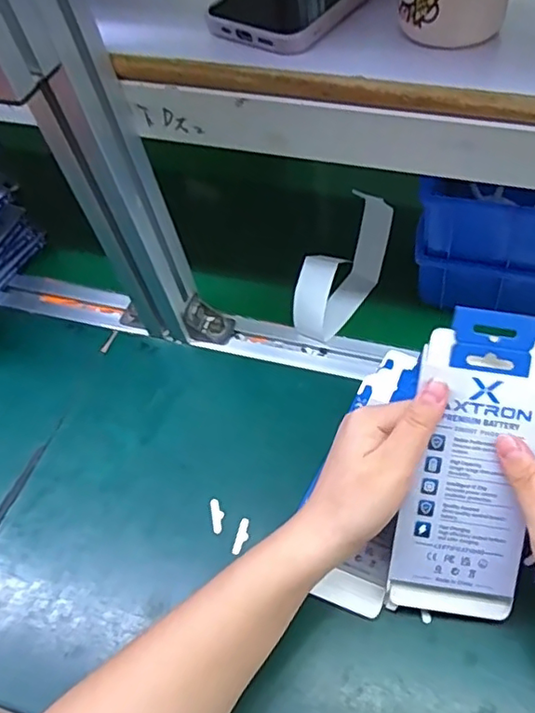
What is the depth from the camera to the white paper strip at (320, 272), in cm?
52.7
